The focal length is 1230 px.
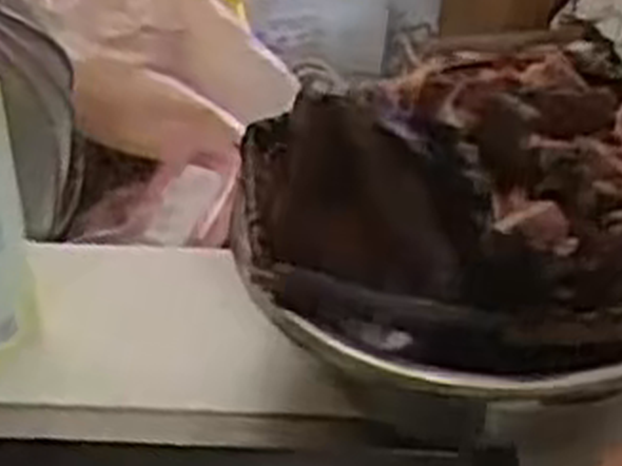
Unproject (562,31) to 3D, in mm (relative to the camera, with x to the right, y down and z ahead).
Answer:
(506, -406, 2447)

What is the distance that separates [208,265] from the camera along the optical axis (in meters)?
0.878

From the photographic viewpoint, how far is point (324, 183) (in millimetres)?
631

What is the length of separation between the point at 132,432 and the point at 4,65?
339 mm

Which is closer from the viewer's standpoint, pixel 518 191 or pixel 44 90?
pixel 518 191

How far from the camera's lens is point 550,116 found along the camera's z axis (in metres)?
0.717

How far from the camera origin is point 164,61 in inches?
60.75

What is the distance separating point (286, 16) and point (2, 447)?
1.369m

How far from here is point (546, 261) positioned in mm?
640

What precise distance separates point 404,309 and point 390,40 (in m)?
1.607

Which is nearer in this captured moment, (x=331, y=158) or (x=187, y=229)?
(x=331, y=158)

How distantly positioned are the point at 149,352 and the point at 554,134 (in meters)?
0.317

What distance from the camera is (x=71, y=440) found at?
0.751 meters

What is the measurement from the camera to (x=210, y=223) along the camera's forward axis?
118.2cm

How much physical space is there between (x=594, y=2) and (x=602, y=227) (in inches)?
76.41

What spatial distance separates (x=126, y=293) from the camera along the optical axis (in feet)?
2.803

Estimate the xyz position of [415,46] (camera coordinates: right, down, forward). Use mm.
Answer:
(194, -345, 2264)

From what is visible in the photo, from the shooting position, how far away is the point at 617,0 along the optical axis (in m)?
2.488

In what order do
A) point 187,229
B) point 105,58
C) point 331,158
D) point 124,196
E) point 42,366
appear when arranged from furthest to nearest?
point 124,196 → point 105,58 → point 187,229 → point 42,366 → point 331,158

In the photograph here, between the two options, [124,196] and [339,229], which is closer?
[339,229]

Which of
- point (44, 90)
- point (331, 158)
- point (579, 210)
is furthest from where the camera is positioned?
point (44, 90)

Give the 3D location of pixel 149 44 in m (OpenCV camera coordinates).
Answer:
(-0.197, -0.230, 1.511)

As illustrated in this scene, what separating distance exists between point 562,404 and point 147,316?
329mm
